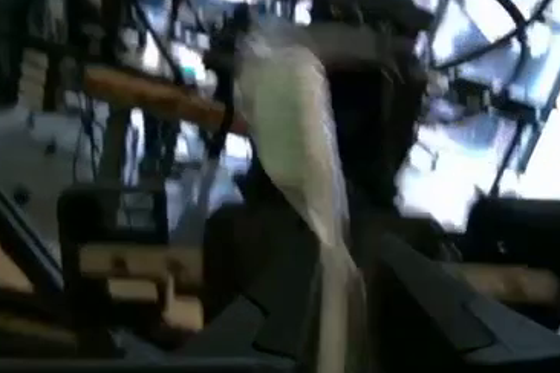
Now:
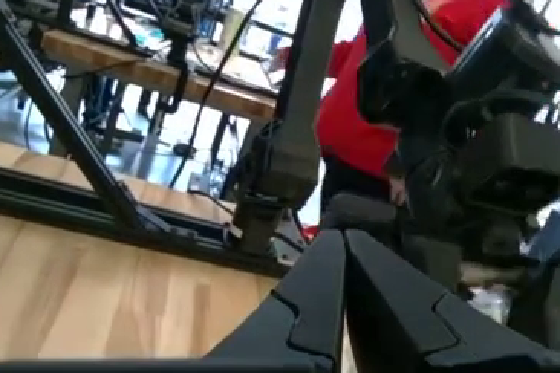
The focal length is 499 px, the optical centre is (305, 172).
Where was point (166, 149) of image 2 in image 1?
[225, 175]
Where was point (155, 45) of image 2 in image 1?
[202, 79]
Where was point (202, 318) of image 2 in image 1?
out of view
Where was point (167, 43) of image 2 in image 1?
[214, 78]
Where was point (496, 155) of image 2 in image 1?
moved
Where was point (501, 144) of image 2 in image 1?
moved
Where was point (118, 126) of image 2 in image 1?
[176, 155]
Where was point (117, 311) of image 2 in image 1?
out of view
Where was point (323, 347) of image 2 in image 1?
on the gripper
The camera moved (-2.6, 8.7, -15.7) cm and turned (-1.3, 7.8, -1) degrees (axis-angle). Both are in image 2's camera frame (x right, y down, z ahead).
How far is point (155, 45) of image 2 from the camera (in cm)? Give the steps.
Same point in image 1: (202, 79)
Lens distortion: small
With the camera's turn undone = (202, 79) rotated by (1.3, -7.8, 1) degrees = (130, 61)
Parallax in x = 130 − 155 = -25 px
Pixels from centre = 130 − 305 = -175 px
Depth = (focal length × move right − pixels from centre × move ahead) ÷ parallax = (499 × (-2.6) − (-175) × (-15.7)) ÷ (-25) = (-1297.4 − 2747.5) ÷ (-25) = -4044.9 ÷ (-25) = 161.8 cm
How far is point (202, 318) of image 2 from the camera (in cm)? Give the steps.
Same point in image 1: out of view, so can't triangulate
Depth by eye ≈ 47.8 cm
